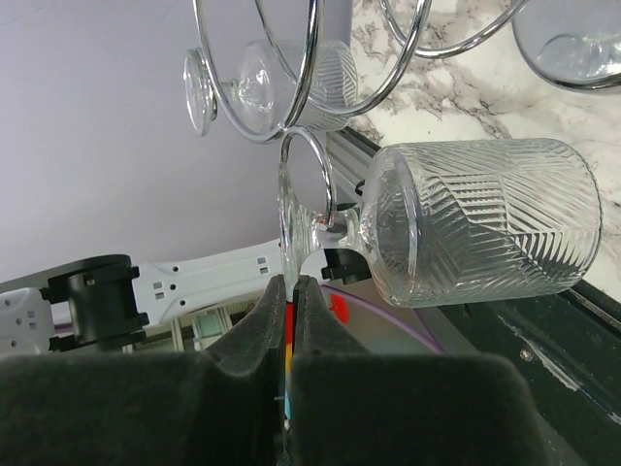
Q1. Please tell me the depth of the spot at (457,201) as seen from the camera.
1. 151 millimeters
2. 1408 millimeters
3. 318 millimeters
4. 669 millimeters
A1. 1

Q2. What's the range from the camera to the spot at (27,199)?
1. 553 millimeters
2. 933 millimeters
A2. 1

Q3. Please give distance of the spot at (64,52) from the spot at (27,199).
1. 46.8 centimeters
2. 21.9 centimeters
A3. 2

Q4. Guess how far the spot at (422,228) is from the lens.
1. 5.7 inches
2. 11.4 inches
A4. 1

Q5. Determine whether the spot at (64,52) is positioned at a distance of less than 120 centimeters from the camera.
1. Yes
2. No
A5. 1

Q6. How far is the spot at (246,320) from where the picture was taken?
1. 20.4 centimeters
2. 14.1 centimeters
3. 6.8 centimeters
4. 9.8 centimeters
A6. 4

